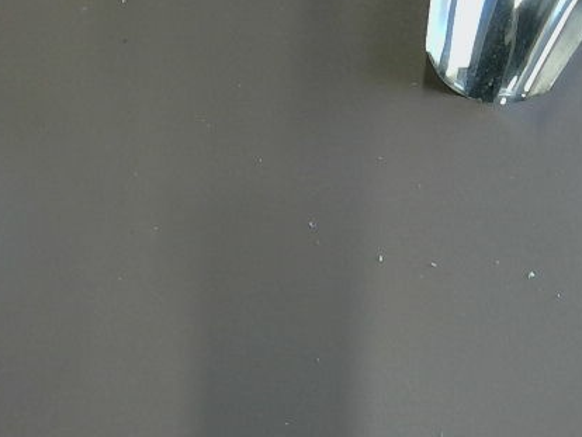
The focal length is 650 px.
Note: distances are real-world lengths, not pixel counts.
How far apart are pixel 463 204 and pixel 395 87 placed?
2.88 inches

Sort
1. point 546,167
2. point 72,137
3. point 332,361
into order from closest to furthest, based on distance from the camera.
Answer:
1. point 546,167
2. point 332,361
3. point 72,137

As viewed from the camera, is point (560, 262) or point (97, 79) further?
point (97, 79)

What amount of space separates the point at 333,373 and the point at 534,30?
0.210 meters

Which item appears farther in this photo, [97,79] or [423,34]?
[97,79]

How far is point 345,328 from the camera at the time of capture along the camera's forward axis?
35.8 centimetres

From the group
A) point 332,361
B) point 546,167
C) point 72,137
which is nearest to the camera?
point 546,167

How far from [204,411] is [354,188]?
151 mm

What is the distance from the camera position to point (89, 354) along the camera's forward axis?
38.8 centimetres

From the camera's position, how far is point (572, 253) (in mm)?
332

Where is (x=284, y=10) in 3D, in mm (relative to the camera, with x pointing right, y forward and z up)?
(-4, 358, 116)

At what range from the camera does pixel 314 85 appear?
1.170ft

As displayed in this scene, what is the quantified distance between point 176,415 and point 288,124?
0.176 m

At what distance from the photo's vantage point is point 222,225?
1.212ft

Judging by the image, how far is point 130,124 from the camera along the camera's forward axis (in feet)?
1.242

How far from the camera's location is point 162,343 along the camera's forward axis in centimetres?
37.9

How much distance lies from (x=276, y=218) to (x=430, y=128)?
0.323 ft

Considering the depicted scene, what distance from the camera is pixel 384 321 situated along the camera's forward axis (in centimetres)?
35.3

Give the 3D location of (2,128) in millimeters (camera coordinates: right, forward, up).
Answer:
(-169, 394, 53)

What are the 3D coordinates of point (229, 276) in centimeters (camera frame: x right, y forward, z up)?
(-3.4, 37.0, -3.2)

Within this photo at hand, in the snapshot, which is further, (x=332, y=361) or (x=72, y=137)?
(x=72, y=137)

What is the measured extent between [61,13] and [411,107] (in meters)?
0.210

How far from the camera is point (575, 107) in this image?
1.080 ft
